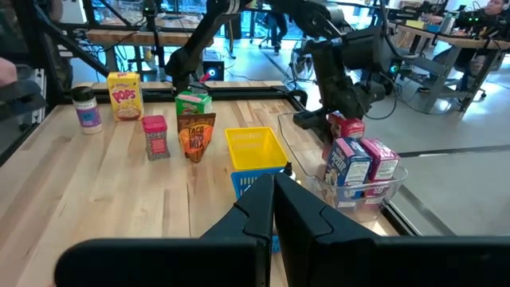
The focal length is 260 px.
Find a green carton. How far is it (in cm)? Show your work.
Position in the image: (194, 103)
Endpoints: (175, 103), (211, 101)
Size in the image = √((211 − 175)² + (103 − 101)²) = 36 px
Physical size ≈ 8.1 cm
Distance from the camera = focal length × physical size ÷ size in the image = 260 × 8.1 ÷ 36 = 58.5 cm
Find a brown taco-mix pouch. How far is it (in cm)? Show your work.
Position in the image: (195, 124)
Endpoints: (179, 139), (211, 137)
Size in the image = √((211 − 179)² + (139 − 137)²) = 32 px
Physical size ≈ 6.8 cm
Distance from the camera = focal length × physical size ÷ size in the image = 260 × 6.8 ÷ 32 = 55.2 cm
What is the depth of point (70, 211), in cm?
44.0
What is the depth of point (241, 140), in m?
0.62
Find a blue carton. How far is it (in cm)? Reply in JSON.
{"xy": [349, 160], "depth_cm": 42.1}
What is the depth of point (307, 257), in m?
0.07
